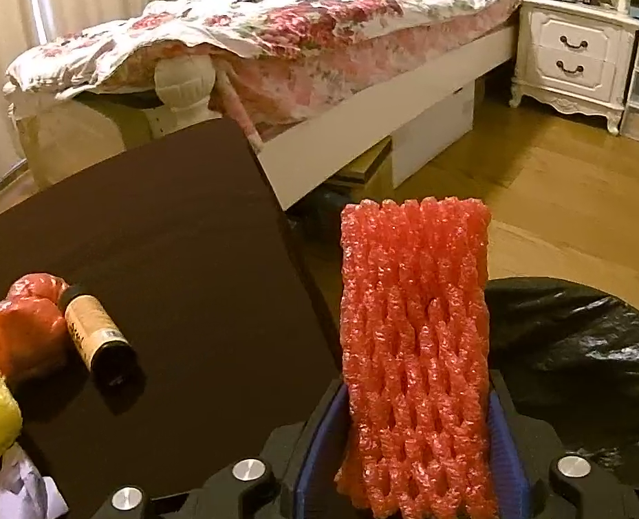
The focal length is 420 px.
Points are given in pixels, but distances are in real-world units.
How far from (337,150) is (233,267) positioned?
77.8 cm

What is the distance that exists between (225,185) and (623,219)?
126.1 cm

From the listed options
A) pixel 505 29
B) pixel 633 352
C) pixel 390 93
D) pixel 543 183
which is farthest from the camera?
pixel 505 29

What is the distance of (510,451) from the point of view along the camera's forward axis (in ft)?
0.24

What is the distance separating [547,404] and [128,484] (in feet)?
1.15

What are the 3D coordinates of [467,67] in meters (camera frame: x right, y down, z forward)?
(0.490, -0.692, 1.318)

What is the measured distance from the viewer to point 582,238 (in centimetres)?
102.2

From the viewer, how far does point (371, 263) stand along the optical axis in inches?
4.36

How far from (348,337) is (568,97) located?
1920 millimetres

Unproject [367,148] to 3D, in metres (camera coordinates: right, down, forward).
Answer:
(0.116, -0.283, 1.046)

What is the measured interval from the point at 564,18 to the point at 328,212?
1338 millimetres

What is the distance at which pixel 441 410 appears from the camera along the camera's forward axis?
3.83 inches

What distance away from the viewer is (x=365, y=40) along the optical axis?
2.775 ft

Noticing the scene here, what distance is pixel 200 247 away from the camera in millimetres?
238

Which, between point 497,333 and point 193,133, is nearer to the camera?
point 497,333

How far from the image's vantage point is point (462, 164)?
1378 mm

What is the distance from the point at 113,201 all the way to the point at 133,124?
0.58 metres

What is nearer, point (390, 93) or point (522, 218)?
point (390, 93)

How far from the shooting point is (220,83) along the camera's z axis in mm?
593

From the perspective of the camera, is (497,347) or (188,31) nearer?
(497,347)

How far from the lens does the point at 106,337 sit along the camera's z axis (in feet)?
0.55

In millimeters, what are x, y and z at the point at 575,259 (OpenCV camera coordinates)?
(672, -7, 970)

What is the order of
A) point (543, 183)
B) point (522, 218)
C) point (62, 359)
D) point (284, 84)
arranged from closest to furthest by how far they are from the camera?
point (62, 359)
point (284, 84)
point (522, 218)
point (543, 183)
